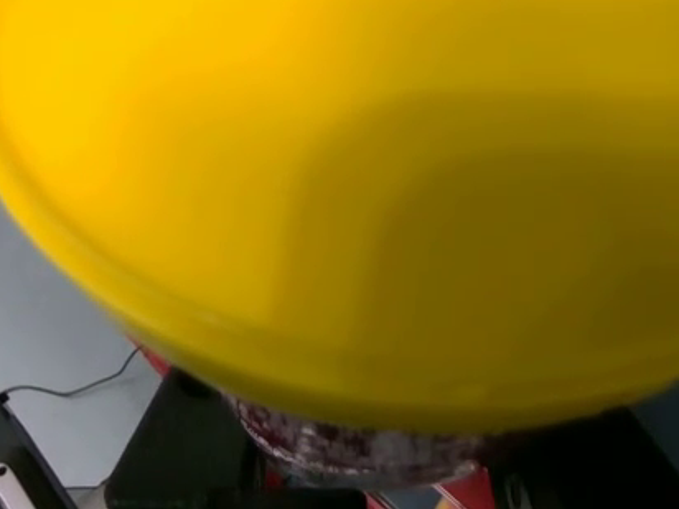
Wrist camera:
Work out which of the point at <104, 345> and the point at <28, 506> is closer to the camera.
point at <28, 506>

Work out which of the point at <103, 417> and the point at <0, 254> is closer to the camera.
point at <103, 417>

Work out which of the point at <28, 488> and the point at <73, 307> is closer to the camera.
point at <28, 488>

Distance of the point at <40, 356> from the lens? (Unit: meters) Number only.
1.29

Find the real distance, not the image one, between the point at <0, 254> and the point at <40, 356>. (Unit: meters) Number only.
0.35

